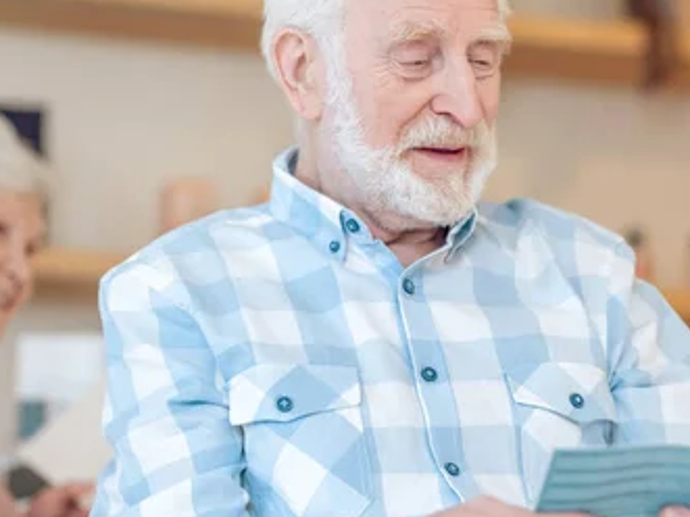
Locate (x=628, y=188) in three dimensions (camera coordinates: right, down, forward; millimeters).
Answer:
(648, -160, 3700)

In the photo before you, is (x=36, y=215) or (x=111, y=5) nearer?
(x=36, y=215)

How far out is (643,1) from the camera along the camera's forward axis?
3509 millimetres

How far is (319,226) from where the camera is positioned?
1.43 metres

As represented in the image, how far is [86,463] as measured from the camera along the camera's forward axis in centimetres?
283

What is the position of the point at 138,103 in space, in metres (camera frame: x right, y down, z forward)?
(-0.42, -0.31, 3.28)

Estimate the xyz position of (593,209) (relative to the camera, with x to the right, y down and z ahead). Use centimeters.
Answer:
(56, -11, 367)

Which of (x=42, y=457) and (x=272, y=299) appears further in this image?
(x=42, y=457)

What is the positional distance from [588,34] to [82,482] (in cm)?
151

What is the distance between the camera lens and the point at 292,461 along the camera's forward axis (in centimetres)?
128

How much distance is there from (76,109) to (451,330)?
78.0 inches

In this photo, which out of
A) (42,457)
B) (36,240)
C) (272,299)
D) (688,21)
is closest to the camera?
(272,299)

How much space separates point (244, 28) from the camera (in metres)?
3.19

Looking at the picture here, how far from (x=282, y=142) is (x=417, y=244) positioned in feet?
6.28

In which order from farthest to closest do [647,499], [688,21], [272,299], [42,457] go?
[688,21] → [42,457] → [272,299] → [647,499]

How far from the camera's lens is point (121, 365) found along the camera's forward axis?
1.30m

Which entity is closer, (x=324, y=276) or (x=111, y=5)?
(x=324, y=276)

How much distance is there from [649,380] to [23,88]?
80.2 inches

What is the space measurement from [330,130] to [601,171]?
2278mm

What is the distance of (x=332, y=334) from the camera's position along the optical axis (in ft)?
4.43

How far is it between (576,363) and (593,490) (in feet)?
1.12

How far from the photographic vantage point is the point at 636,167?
3.72m

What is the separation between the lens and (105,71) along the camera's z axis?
325cm
